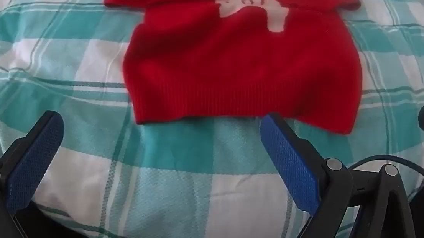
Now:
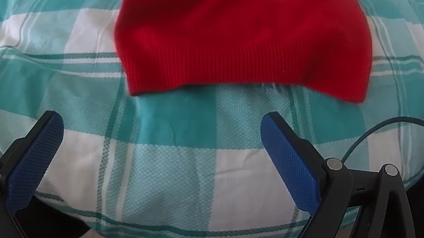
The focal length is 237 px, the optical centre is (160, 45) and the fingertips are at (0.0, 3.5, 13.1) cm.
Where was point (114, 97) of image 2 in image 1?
[121, 125]
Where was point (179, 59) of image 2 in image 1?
[182, 93]
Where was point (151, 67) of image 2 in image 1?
[156, 99]
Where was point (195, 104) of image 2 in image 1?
[195, 134]
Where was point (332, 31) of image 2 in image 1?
[324, 69]
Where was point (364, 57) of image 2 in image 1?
[353, 92]
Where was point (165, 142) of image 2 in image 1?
[166, 166]
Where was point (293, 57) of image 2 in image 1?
[286, 94]
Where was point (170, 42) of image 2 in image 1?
[174, 77]
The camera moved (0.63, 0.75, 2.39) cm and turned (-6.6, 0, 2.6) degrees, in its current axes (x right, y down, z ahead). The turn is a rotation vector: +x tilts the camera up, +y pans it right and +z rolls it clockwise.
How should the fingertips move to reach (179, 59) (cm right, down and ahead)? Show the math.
Match in image 1: (182, 93)
Lens distortion: small
Corrected for the turn = (182, 93) rotated by (6.6, 0, -2.6) degrees = (183, 64)
Shift in y = 64 - 59 = 5 px, too small to triangulate
Estimated depth ≈ 22.6 cm
Right of the camera = (x - centre x) · depth / focal length = (179 - 160) · 22.6 / 237 = 1.8 cm
Down from the camera = (y - centre y) · depth / focal length = (59 - 45) · 22.6 / 237 = 1.3 cm
From the fingertips = (right, down, depth) - fingertips = (1.8, 1.3, 22.6) - (0.0, 3.5, 13.1) = (1.8, -2.2, 9.5) cm
Would the fingertips close on that exact spot? no
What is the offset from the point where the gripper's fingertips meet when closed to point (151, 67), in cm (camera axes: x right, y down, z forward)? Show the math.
Match in image 1: (156, 99)
Lens distortion: small
Corrected for the turn = (156, 99) rotated by (6.6, 0, -2.6) degrees = (158, 71)
Shift in x = 158 - 151 = 7 px, too small to triangulate
Estimated depth ≈ 23.2 cm
Right of the camera = (x - centre x) · depth / focal length = (151 - 160) · 23.2 / 237 = -0.9 cm
Down from the camera = (y - centre y) · depth / focal length = (67 - 45) · 23.2 / 237 = 2.2 cm
From the fingertips = (right, down, depth) - fingertips = (-0.9, 2.2, 23.2) - (0.0, 3.5, 13.1) = (-0.9, -1.3, 10.1) cm
Would the fingertips close on that exact spot? no
